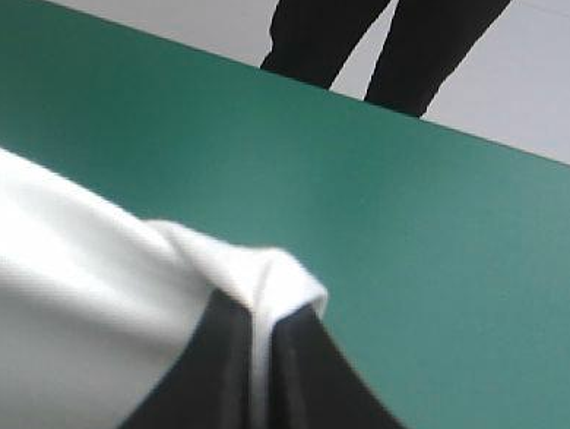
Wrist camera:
[request] closer one? the spot at (275, 103) / the spot at (382, 346)
Answer in a sentence.
[reply] That's the spot at (382, 346).
[request] distance from camera to the spot at (354, 144)? Answer in millimetres. Tell me briefly.
[reply] Approximately 748 mm.
[request] Tell me the distance from the viewpoint to the spot at (475, 287). Answer in millimetres. Tell me briefly.
[reply] 658 mm.
[request] Compute the depth of the spot at (198, 227) in camera coordinates. Answer in millimetres. Answer in a sentence.
[reply] It's about 648 mm away.
